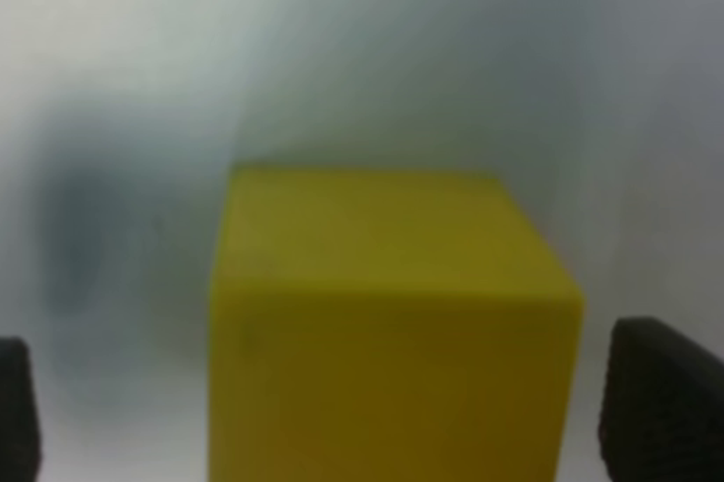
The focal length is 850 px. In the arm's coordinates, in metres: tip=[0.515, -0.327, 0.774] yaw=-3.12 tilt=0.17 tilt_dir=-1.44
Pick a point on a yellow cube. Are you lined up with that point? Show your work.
Yellow cube: pixel (385, 326)
Spot straight below the gripper: (300, 369)
Error right in the picture ≈ 0.007 m
Error up in the picture ≈ 0.018 m
Picture right, in the arm's axes = (cos(yaw), sin(yaw)) = (cos(-3.12), sin(-3.12)) = (-1.000, -0.022)
Picture up, in the arm's axes = (-sin(yaw), cos(yaw)) = (0.022, -1.000)
Move = error right × picture right + error up × picture up = 0.007 × (-1.000, -0.022) + 0.018 × (0.022, -1.000) = (-0.007, -0.018) m
Target = tip + move = (0.515, -0.327) + (-0.007, -0.018) = (0.508, -0.345) m
Distance to move = √((-0.007)² + (-0.018)²) = 0.019 m
Lined up (within 0.02 m)? 0.019 < 0.02, so yes
